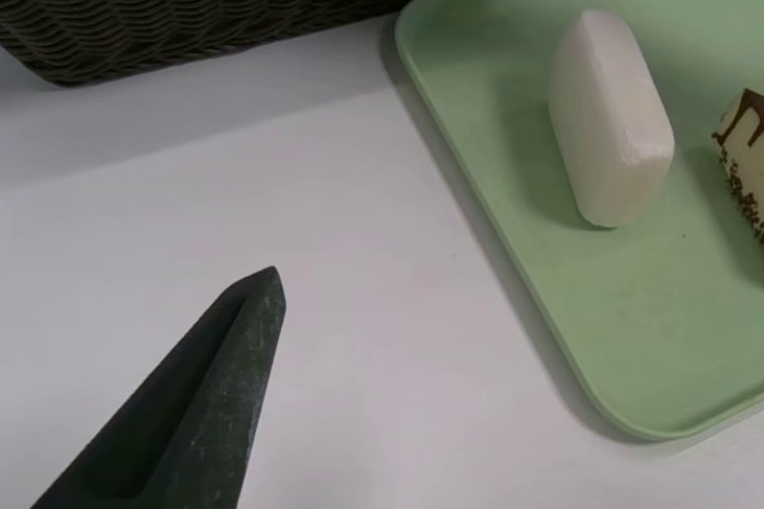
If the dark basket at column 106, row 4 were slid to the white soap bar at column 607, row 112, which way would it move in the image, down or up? Down
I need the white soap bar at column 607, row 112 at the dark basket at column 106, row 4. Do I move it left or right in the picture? Left
